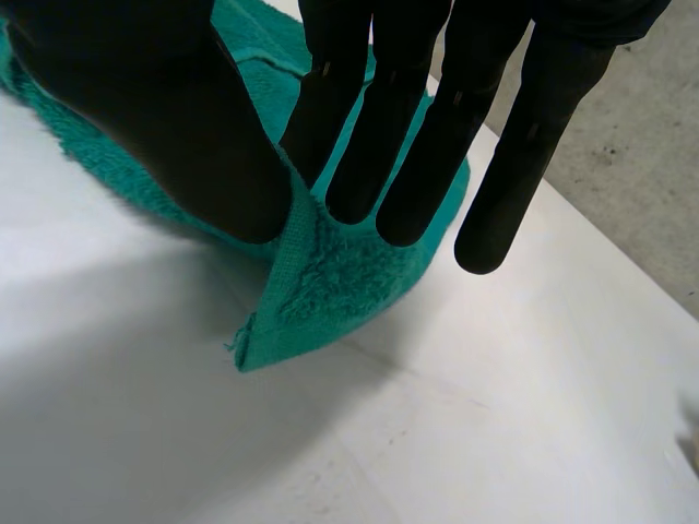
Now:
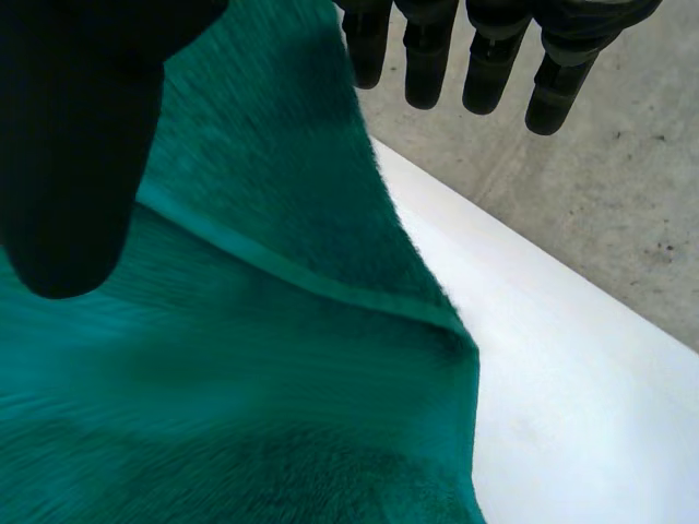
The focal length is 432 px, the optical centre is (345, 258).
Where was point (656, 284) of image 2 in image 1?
[595, 183]
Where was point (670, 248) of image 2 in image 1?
[612, 152]
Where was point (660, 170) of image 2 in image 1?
[620, 79]
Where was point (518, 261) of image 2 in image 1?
[483, 147]
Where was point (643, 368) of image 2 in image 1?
[566, 239]
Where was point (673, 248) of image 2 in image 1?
[615, 152]
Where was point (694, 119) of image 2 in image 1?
[658, 33]
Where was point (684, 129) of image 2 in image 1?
[648, 41]
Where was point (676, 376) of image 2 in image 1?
[590, 250]
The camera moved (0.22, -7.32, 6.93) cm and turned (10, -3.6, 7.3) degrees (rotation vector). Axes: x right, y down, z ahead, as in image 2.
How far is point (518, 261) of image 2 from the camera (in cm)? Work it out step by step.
In image 1: (483, 147)
Lens distortion: small
Without the rotation = (483, 147) rotated by (-10, 3.6, -7.3) degrees = (498, 205)
Parallax in y = 205 - 261 = -56 px
Pixels from centre = 205 - 258 = -53 px
Depth = (focal length * move down - pixels from centre * move ahead) / parallax = (432 * (-7.32) - (-53) * 6.93) / (-56) = (-3162.24 - (-367.29)) / (-56) = -2794.95 / (-56) = 49.9 cm
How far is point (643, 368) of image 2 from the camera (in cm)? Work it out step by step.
In image 1: (566, 239)
Lens distortion: small
Without the rotation = (566, 239) rotated by (-10, 3.6, -7.3) degrees = (602, 284)
Parallax in y = 284 - 368 = -84 px
Pixels from centre = 284 - 258 = 26 px
Depth = (focal length * move down - pixels from centre * move ahead) / parallax = (432 * (-7.32) - 26 * 6.93) / (-84) = (-3162.24 - 180.18) / (-84) = -3342.42 / (-84) = 39.8 cm
